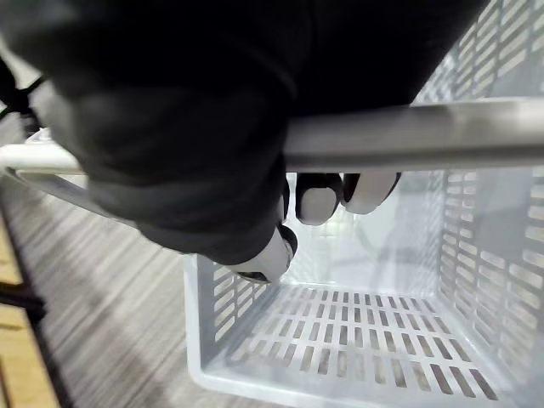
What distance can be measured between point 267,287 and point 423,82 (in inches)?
11.80

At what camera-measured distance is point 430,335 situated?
24.3 cm

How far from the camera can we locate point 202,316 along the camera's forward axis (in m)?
0.221

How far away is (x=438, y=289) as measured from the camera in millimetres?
303

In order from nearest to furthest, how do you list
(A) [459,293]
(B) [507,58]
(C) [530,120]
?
(C) [530,120] < (B) [507,58] < (A) [459,293]

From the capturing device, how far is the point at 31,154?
4.34 inches

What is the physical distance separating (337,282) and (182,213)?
1.062ft

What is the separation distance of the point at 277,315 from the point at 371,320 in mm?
98

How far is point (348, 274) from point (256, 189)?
12.29 inches

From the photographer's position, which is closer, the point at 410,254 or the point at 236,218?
the point at 236,218

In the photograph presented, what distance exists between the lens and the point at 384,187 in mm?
94

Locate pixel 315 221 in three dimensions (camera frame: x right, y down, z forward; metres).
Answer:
(0.021, 0.003, 0.108)

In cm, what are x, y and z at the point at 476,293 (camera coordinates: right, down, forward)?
(19.2, 7.3, 23.3)

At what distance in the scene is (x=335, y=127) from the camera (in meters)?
0.064

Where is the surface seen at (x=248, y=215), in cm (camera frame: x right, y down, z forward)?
(-0.4, 0.0, 6.4)

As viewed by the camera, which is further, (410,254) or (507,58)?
(410,254)

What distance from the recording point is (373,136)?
0.202 feet

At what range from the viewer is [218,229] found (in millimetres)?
63

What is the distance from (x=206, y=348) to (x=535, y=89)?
1.016 feet

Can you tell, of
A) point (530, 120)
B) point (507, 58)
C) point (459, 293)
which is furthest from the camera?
point (459, 293)

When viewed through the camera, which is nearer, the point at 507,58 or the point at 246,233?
the point at 246,233

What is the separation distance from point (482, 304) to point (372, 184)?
0.723 ft

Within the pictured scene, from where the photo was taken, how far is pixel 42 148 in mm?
108
